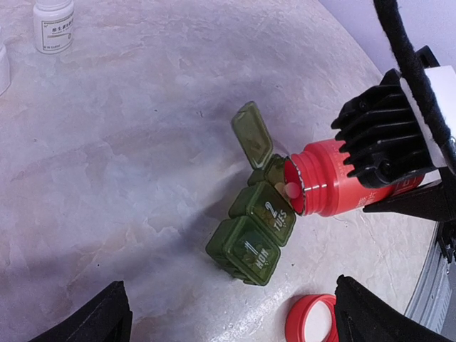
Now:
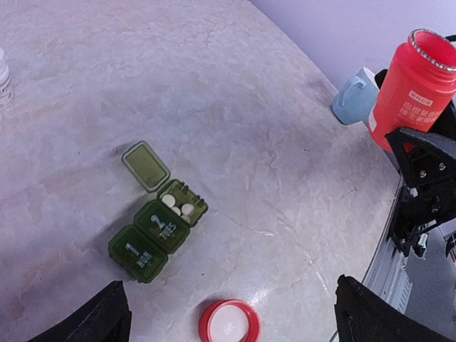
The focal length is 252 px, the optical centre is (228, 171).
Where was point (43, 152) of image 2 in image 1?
[109, 104]
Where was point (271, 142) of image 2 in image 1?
hidden
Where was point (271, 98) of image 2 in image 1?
[341, 86]
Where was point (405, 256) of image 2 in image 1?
[449, 262]
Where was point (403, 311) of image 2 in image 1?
[443, 318]
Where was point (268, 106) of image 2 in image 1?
[340, 93]
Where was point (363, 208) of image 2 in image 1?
hidden
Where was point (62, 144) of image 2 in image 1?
[134, 99]
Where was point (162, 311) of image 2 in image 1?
[250, 308]
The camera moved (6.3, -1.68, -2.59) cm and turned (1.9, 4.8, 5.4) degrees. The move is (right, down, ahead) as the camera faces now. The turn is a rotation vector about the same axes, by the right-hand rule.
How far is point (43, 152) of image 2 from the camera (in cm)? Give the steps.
Match in image 1: (109, 104)
Lens distortion: too large to triangulate
Estimated depth ≈ 18.4 cm
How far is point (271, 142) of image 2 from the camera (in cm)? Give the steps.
Match in image 1: hidden, so can't triangulate
Estimated depth ≈ 33.6 cm
